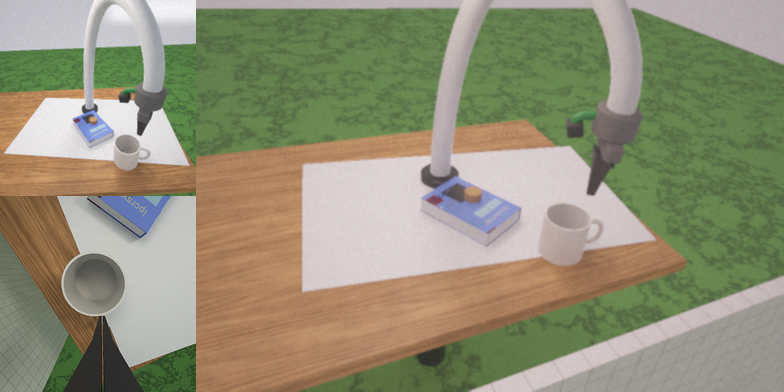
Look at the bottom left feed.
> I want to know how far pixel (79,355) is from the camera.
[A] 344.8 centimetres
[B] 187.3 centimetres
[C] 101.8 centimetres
C
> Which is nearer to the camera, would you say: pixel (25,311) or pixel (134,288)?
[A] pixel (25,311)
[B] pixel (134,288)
B
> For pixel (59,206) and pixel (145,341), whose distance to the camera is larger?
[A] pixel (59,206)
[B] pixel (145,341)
B
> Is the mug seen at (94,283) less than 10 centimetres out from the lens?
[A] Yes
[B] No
B
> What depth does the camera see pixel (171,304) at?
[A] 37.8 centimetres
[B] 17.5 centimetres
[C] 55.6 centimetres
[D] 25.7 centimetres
D
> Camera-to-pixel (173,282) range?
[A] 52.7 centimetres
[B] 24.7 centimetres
B
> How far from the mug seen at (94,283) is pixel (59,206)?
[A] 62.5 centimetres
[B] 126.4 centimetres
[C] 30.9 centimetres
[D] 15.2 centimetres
D
